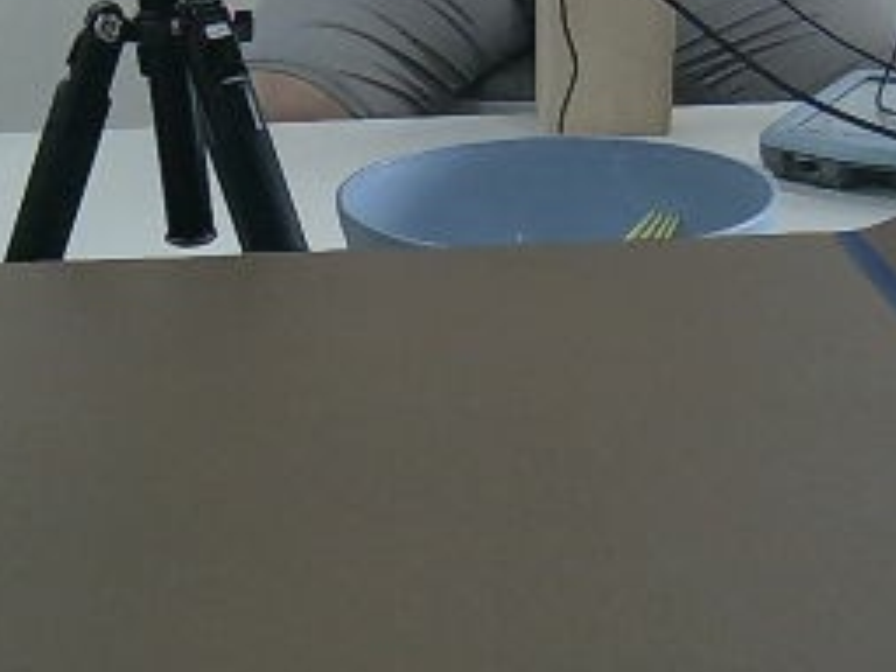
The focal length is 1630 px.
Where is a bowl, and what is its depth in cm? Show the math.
Pixel: (530, 190)
Edge pixels: (337, 195), (771, 182)
Size in the image = √((771 − 337)² + (195 − 182)²) = 434 px
True size ≈ 19.7 cm
Distance = focal length × true size ÷ size in the image = 1630 × 19.7 ÷ 434 = 74.0 cm
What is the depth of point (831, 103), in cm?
114.4
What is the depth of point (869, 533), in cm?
41.6
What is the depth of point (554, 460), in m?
0.463
